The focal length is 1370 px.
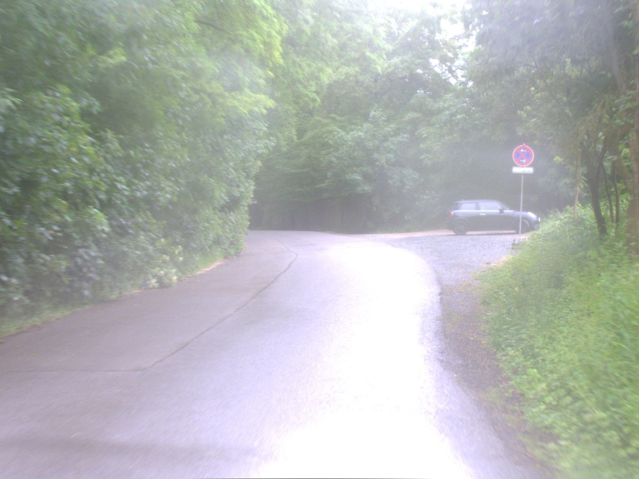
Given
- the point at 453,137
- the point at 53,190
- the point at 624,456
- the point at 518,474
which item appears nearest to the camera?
the point at 518,474

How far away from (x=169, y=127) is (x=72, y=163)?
6.89 meters

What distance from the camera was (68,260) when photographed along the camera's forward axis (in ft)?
59.9

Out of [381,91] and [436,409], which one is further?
[381,91]

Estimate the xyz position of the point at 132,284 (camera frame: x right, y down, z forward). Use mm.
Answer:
(-3109, 735, 22755)

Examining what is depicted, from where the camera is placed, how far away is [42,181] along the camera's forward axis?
17.1 metres

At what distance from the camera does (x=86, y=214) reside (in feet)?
64.8

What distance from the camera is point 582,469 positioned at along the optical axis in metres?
10.2

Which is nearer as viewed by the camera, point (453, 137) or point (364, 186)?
point (453, 137)

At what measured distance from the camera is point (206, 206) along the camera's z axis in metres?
32.1

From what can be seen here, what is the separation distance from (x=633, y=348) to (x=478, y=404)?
5.25 feet

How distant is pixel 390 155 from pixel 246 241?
22489 mm

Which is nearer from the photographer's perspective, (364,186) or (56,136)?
(56,136)

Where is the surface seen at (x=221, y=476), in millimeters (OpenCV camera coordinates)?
(-605, 1443, 8395)

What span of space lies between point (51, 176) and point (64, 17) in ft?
7.95

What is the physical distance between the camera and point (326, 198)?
260 ft

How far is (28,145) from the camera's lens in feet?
51.1

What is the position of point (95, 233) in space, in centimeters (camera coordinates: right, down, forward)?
(-326, -8, 1990)

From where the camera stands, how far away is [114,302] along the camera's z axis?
2324 cm

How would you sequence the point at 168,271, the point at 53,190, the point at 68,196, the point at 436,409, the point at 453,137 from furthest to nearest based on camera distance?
the point at 453,137 > the point at 168,271 > the point at 68,196 > the point at 53,190 > the point at 436,409

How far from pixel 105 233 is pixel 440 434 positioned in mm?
10433

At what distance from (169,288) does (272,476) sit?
59.8ft

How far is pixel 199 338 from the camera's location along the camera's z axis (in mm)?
16960
